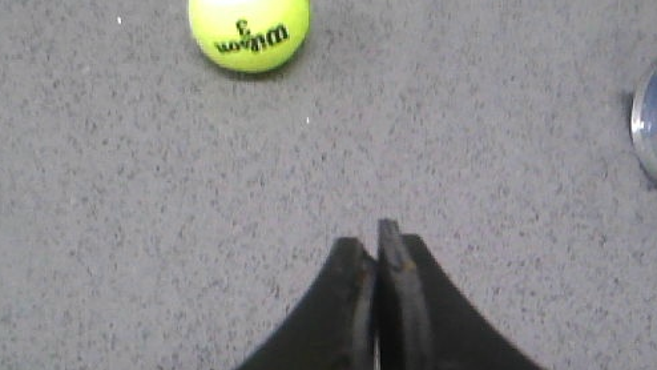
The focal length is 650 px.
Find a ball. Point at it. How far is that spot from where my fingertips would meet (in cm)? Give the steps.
Where the fingertips would meet: pixel (372, 319), depth: about 11.6 cm
Ball: pixel (248, 0), depth: about 34.0 cm
Forward = object depth - fingertip depth = 34.0 - 11.6 = 22.4 cm
Right of the fingertips: about -6.5 cm
Down from the fingertips: about -10.1 cm
Distance = sqrt(forward^2 + right^2 + down^2) = sqrt(22.4^2 + (-6.5)^2 + (-10.1)^2) = 25.4 cm
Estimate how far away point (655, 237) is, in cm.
36.6
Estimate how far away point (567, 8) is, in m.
0.475
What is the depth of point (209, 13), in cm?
34.3
